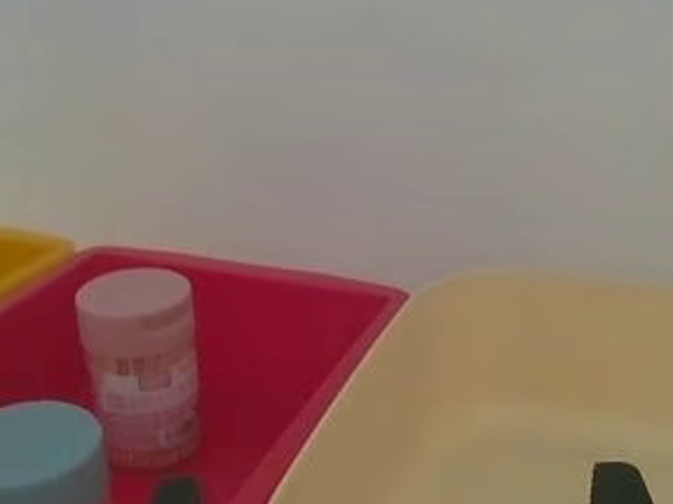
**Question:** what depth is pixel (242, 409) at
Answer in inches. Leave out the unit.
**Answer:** 18.1

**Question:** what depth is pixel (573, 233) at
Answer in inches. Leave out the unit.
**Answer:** 18.9

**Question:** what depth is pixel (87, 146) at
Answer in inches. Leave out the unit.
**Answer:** 22.8

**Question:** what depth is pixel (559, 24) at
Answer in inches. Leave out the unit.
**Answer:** 17.2

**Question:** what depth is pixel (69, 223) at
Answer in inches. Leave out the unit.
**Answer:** 24.0

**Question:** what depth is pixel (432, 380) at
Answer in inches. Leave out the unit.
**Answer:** 17.1

